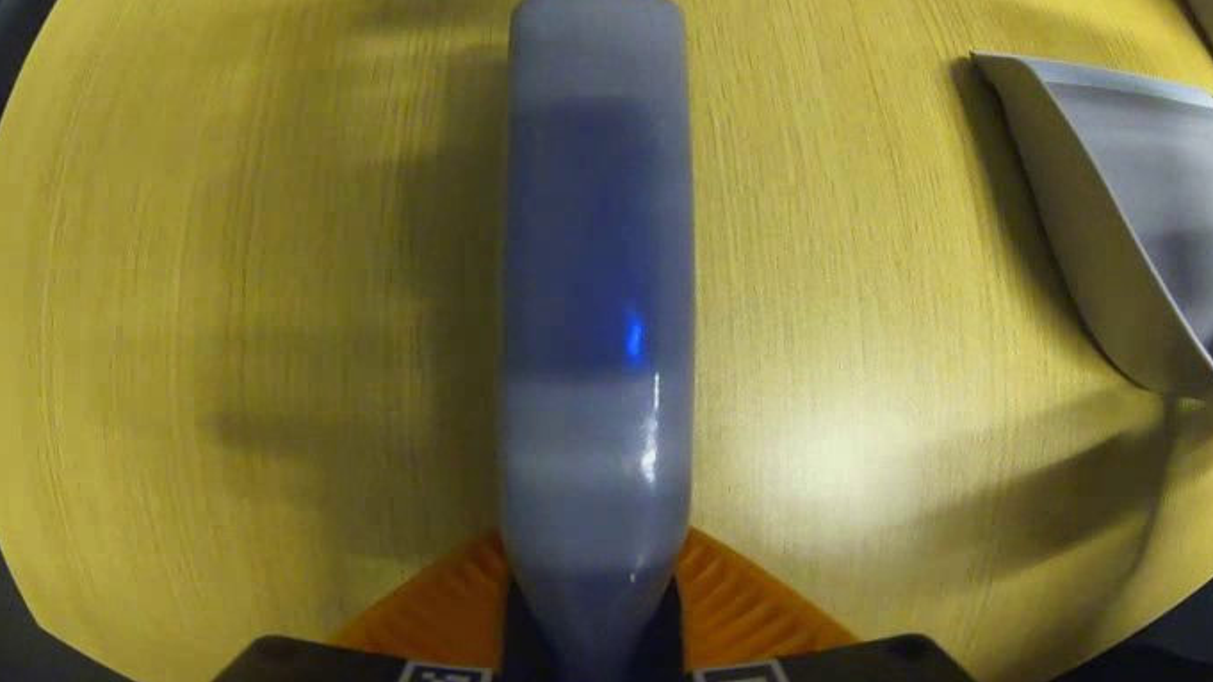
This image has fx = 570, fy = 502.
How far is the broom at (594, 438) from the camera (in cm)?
10.1
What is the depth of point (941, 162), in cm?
15.4
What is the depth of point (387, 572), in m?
0.135
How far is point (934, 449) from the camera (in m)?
0.140
